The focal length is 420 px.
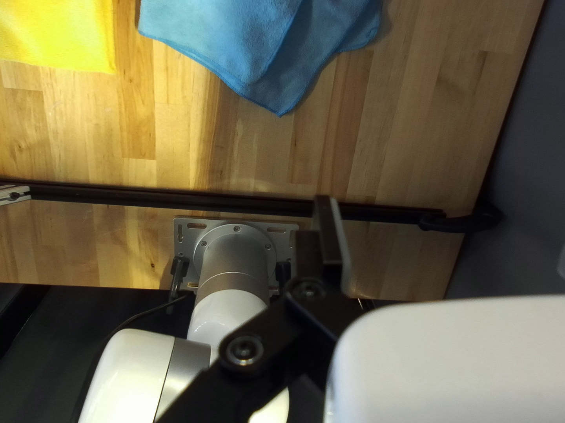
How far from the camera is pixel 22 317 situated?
937mm

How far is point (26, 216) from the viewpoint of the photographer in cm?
58.3

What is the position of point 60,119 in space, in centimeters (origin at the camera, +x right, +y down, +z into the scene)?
(-28.7, -11.9, 53.4)

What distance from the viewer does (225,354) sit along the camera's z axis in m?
0.090

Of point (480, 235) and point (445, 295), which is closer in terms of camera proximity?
point (480, 235)

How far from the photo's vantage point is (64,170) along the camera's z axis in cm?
56.2

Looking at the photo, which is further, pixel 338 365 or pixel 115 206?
pixel 115 206

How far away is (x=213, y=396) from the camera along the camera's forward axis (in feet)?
0.279

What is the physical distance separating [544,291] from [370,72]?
0.341m

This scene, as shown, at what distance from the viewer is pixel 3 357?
0.848m

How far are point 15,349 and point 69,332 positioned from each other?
105mm

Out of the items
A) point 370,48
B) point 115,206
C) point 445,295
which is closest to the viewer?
point 370,48

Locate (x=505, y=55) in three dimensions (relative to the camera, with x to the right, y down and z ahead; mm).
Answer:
(291, -204, 549)

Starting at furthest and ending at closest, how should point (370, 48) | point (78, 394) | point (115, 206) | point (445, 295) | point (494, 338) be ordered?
point (78, 394), point (445, 295), point (115, 206), point (370, 48), point (494, 338)

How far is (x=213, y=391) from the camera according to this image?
86 millimetres

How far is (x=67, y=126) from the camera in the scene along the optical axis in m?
0.538

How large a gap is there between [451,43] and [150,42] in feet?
1.250

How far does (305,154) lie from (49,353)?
71.6cm

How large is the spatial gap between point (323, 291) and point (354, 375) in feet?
0.115

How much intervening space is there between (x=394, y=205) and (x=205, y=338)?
1.174ft

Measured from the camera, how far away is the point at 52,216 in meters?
0.587

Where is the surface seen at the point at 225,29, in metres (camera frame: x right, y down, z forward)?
(-0.066, -0.209, 0.480)

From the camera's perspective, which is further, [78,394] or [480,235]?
[78,394]
